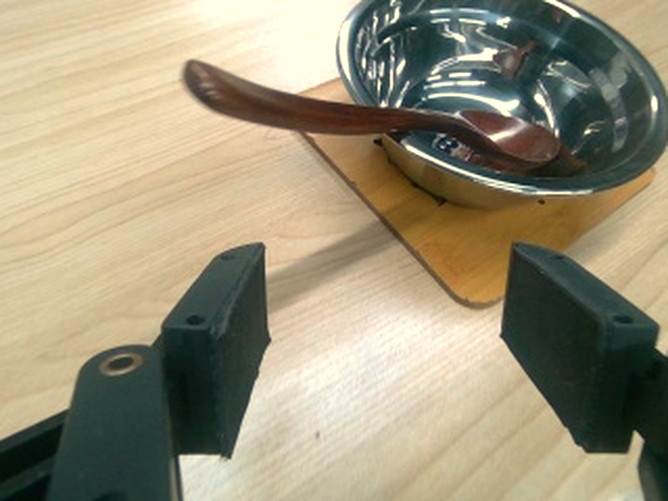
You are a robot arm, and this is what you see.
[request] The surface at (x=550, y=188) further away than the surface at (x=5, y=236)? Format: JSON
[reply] {"answer": false}
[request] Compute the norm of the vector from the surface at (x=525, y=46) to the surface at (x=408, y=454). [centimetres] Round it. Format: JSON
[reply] {"answer_cm": 19}
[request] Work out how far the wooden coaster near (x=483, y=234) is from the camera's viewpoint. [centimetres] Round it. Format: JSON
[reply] {"answer_cm": 19}
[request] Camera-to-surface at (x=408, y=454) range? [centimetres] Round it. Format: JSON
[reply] {"answer_cm": 15}
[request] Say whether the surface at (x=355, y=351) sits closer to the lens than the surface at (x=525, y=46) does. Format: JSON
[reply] {"answer": true}
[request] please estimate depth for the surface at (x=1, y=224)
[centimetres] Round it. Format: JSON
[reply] {"answer_cm": 18}
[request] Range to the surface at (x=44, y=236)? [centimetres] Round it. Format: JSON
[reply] {"answer_cm": 18}
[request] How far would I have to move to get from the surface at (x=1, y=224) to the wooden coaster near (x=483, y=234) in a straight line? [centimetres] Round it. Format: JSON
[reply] {"answer_cm": 20}
